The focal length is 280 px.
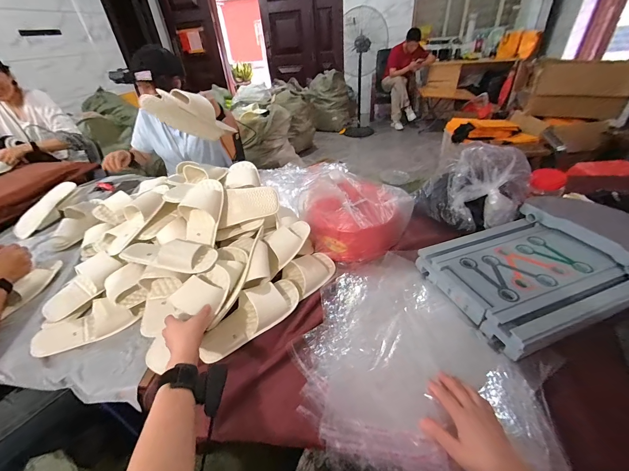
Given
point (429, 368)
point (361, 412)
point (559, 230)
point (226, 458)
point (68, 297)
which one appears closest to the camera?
point (361, 412)

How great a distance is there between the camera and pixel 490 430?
0.401 metres

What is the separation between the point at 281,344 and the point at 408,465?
0.298 m

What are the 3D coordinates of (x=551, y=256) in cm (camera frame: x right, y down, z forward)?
(60.4, 5.2, 71.0)

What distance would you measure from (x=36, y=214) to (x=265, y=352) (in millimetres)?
1191

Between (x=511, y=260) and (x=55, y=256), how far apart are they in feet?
4.514

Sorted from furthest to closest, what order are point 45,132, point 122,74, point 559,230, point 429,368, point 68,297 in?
point 45,132 → point 122,74 → point 559,230 → point 68,297 → point 429,368

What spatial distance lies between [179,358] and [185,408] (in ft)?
0.264

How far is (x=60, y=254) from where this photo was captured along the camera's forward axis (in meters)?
0.937

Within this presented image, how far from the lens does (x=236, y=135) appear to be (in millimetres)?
2096

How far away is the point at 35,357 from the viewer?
23.89 inches

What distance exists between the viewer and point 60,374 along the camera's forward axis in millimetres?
585

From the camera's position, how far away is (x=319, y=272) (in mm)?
741

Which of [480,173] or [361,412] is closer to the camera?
[361,412]

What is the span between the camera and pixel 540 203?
3.093 ft

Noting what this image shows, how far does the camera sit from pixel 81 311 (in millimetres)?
702

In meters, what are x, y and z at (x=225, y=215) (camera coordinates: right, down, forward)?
(-0.250, -0.055, 0.786)

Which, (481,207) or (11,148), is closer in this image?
(481,207)

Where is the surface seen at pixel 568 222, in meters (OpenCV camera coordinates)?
(0.691, -0.034, 0.759)

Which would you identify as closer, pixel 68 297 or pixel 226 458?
pixel 226 458

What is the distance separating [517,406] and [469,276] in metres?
0.270

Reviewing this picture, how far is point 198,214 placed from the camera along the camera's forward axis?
76.7cm

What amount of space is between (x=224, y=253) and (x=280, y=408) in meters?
0.426
